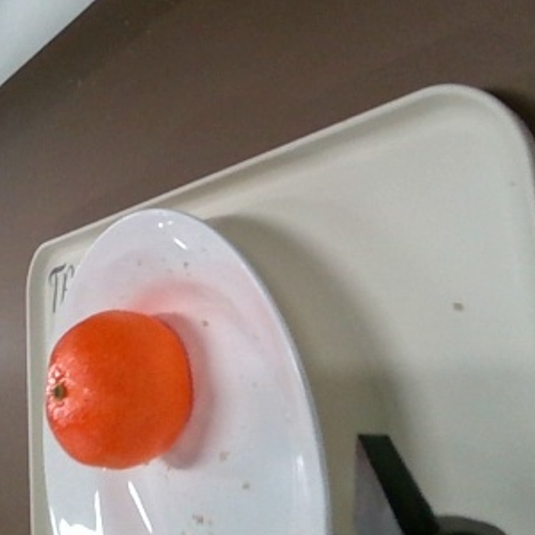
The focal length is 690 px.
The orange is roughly 0.06m across.
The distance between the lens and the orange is 0.30m.
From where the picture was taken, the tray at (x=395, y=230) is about 0.25m away.
